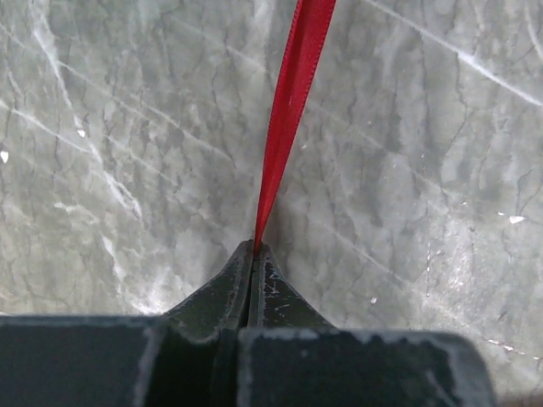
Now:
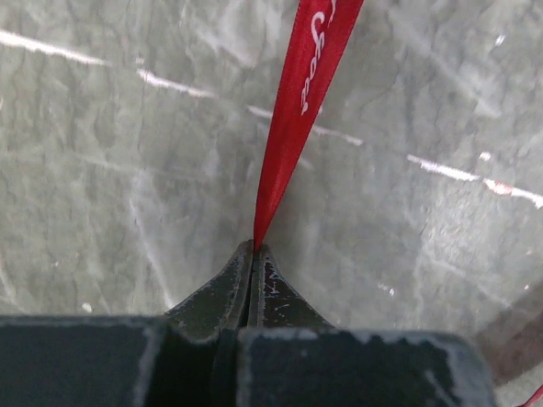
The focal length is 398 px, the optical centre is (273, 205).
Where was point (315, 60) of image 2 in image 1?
hidden
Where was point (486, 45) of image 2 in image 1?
[363, 304]
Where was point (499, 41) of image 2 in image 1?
[373, 301]
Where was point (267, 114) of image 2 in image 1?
hidden
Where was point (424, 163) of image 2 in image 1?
hidden
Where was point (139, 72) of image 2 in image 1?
hidden
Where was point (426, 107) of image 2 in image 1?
hidden
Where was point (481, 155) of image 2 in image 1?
hidden
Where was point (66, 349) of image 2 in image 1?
on the gripper
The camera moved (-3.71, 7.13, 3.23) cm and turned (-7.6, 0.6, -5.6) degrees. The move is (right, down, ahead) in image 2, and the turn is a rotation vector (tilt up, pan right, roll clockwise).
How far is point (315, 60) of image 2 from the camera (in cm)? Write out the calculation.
Match in image 1: hidden, so can't triangulate
Estimated depth ≈ 13.0 cm
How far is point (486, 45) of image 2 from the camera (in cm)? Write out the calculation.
Match in image 1: (363, 304)
Lens distortion: small
With the camera's turn undone = (363, 304) rotated by (7.6, -0.6, 5.6) degrees = (349, 257)
Disparity in y = 257 - 45 = 212 px
Pixels from centre = 257 - 205 = 52 px
Depth = (focal length × move down - pixels from centre × move ahead) / disparity = (398 × 7.13 - 52 × 3.23) / 212 = (2837.74 - 167.96) / 212 = 2669.78 / 212 = 12.6 cm
